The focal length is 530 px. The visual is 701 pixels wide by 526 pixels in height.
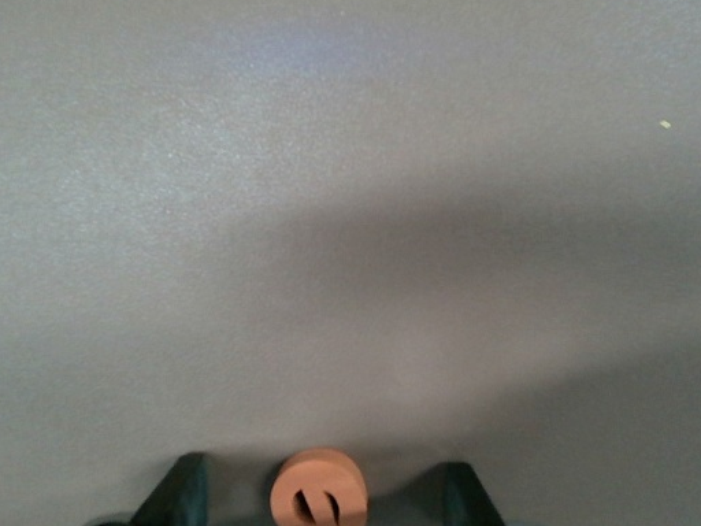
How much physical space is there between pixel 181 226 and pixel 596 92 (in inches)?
4.39

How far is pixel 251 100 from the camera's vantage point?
138 mm

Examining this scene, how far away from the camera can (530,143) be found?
134 mm

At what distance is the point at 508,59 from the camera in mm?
132

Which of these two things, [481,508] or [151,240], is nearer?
[481,508]

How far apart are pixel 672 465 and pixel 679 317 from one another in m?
0.042

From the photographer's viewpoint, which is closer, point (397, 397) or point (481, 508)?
point (481, 508)

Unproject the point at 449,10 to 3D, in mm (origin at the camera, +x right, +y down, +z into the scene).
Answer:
(24, -62, 132)

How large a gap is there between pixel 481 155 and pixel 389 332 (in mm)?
52

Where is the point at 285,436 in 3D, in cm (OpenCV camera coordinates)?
(-1.8, 4.9, 14.7)

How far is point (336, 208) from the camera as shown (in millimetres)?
139

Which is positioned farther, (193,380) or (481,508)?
(193,380)

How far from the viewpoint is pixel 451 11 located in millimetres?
132

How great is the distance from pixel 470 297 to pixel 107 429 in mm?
109

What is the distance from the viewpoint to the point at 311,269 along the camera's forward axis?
141 millimetres

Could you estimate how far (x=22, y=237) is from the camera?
0.478ft

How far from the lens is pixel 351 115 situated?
0.447 feet

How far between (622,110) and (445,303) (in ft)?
0.215

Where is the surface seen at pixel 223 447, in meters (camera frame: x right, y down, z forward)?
(-0.036, 0.052, 0.149)

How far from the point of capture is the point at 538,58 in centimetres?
13.2
